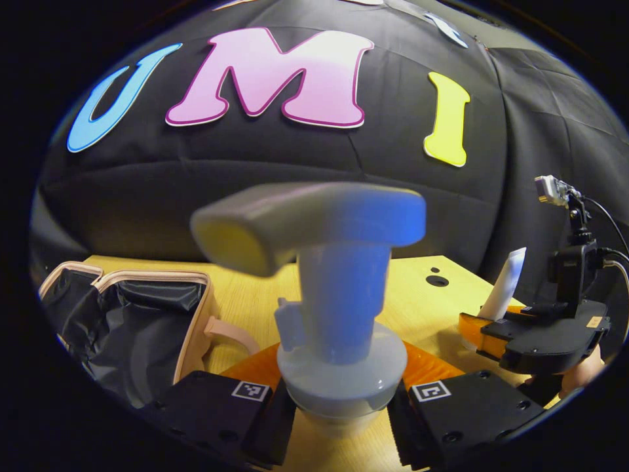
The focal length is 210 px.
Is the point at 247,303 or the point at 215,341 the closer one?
the point at 215,341

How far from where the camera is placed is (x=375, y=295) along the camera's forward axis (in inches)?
2.62

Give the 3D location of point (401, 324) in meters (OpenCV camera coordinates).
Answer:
(0.130, 0.156, 0.282)

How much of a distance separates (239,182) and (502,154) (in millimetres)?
722

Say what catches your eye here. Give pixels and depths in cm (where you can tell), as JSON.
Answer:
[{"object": "suitcase", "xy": [140, 321]}, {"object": "tube", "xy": [504, 285]}, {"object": "pump bottle", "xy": [333, 295], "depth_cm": 6.4}, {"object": "worktop", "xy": [251, 305], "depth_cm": 32.0}]

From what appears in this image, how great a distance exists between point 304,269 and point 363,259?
19mm

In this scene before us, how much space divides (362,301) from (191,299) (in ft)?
0.936

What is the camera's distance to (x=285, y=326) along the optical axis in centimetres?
8.7

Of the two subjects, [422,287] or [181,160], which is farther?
[422,287]

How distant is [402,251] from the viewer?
49.5cm

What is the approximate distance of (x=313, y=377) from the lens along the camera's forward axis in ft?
0.236

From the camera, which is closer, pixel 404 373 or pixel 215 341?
pixel 404 373

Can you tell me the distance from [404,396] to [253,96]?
1.365 feet

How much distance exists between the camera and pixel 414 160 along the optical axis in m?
0.375

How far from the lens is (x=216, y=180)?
327 mm

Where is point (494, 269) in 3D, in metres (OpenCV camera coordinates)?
(0.613, 0.133, 0.529)

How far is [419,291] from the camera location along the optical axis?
368 mm

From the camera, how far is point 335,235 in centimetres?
5.7
